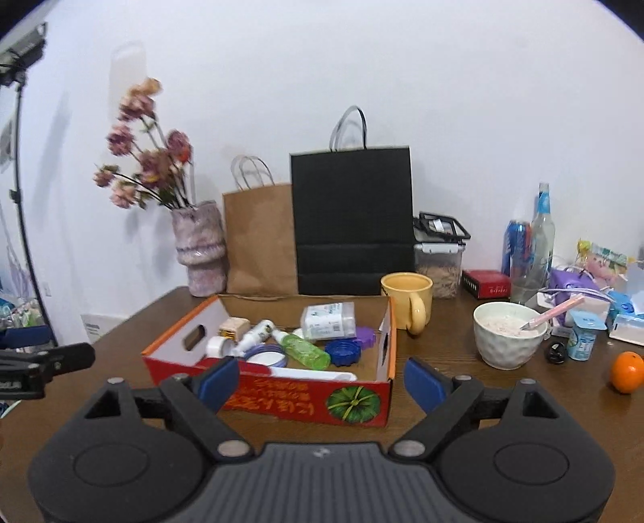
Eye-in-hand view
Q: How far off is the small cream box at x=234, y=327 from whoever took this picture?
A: ~50.5 cm.
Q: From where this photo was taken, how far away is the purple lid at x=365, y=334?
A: ~48.2 cm.
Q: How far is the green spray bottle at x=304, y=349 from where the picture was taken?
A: ~43.2 cm.
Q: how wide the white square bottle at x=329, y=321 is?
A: ~8.4 cm.
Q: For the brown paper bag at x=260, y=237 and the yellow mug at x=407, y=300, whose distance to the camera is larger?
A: The brown paper bag.
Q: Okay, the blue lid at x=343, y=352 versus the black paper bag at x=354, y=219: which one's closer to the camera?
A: The blue lid.
